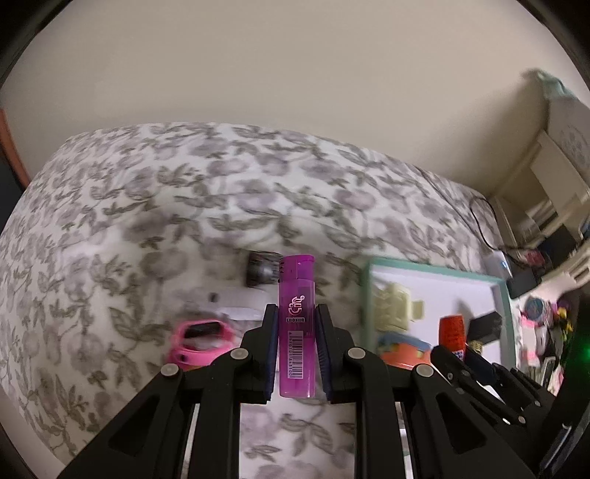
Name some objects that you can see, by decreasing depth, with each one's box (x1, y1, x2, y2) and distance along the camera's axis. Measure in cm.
white tray: [362, 258, 516, 369], 27.7 cm
beige plastic toy: [374, 283, 424, 332], 22.4 cm
white plastic object: [192, 287, 274, 321], 19.6 cm
pink plastic object: [168, 319, 235, 371], 16.6 cm
red bottle: [439, 315, 466, 361], 15.1 cm

